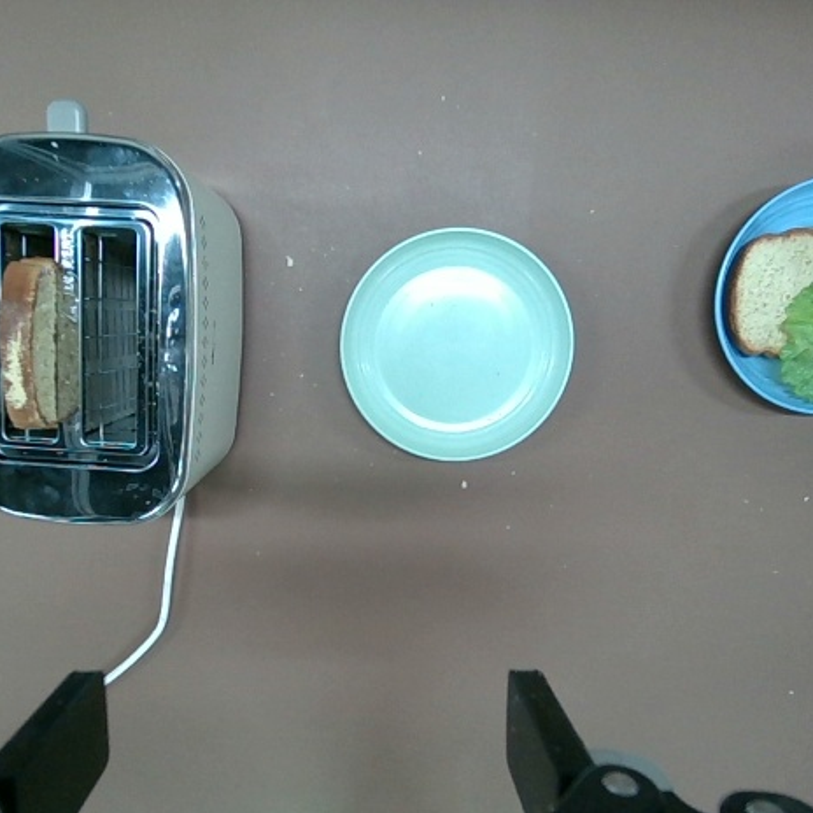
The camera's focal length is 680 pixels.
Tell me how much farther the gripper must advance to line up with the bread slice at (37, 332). 238 mm.
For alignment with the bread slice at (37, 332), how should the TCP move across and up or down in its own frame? Left: 173 mm / up: 98 mm.
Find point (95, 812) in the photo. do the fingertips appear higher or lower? Higher.
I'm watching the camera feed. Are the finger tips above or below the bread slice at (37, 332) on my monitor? Below.
